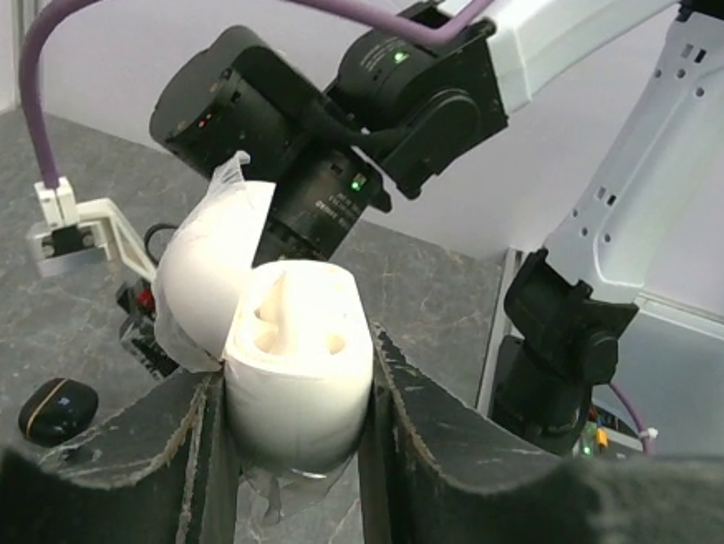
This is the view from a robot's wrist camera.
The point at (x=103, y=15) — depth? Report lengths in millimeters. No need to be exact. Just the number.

845

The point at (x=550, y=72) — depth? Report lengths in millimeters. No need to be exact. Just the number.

330

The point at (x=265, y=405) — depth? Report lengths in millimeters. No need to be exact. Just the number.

97

